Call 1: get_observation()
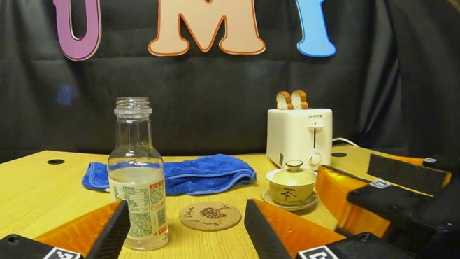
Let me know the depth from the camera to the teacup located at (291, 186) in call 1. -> roughly 0.327 metres
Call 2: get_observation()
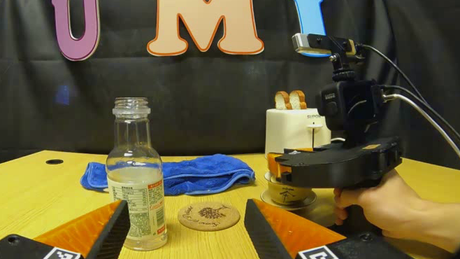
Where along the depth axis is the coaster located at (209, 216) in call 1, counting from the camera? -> roughly 0.316 metres
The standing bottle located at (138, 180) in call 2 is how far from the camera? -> roughly 0.207 metres
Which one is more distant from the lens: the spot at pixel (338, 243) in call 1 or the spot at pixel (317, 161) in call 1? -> the spot at pixel (317, 161) in call 1
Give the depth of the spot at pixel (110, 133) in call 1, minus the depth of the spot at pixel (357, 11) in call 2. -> -0.124 metres
